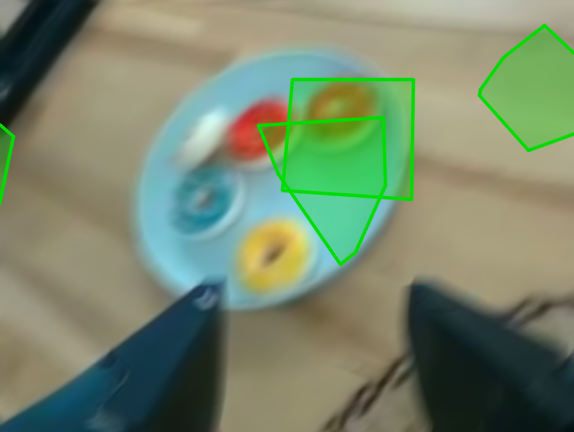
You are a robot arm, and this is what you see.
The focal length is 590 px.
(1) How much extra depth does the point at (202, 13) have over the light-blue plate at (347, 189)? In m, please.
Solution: 0.136
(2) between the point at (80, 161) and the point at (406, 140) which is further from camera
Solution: point at (80, 161)
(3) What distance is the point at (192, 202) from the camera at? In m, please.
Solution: 0.379
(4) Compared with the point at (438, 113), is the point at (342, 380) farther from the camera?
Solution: no
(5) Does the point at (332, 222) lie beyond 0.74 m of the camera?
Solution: no
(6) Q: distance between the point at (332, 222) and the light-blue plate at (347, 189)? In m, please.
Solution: 0.022
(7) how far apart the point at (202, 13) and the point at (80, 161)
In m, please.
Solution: 0.159
